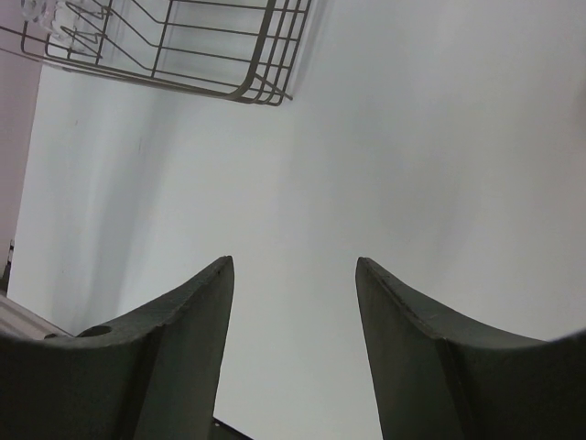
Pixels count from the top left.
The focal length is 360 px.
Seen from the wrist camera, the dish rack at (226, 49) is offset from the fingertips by 8.5 cm left.
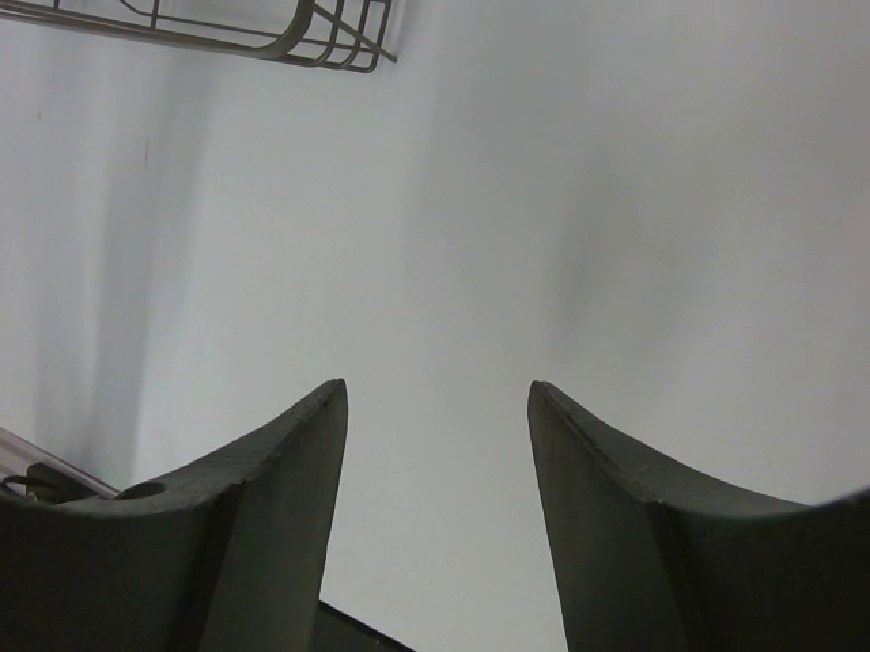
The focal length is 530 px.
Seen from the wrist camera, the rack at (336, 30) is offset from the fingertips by 5.5 cm left.
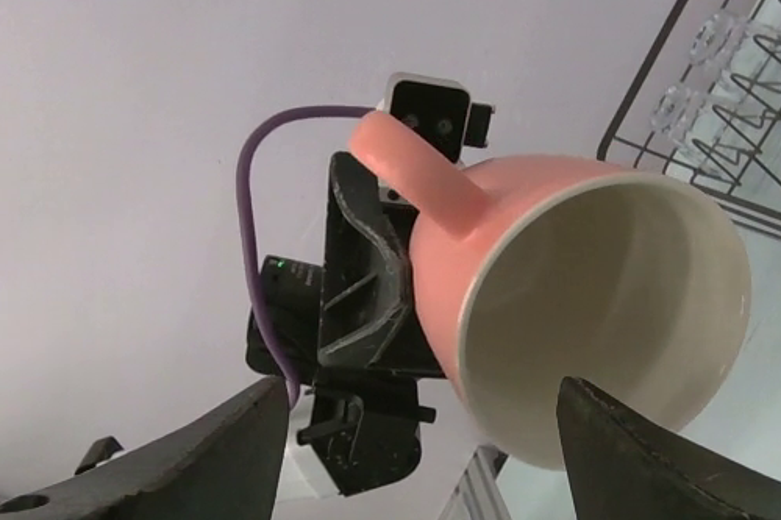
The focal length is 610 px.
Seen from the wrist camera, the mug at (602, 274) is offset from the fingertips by 5.7 cm right.
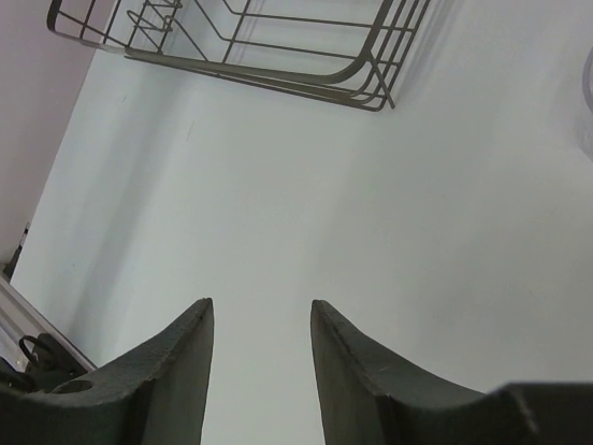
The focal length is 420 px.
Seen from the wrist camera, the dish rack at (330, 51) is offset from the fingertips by 6.5 cm right.
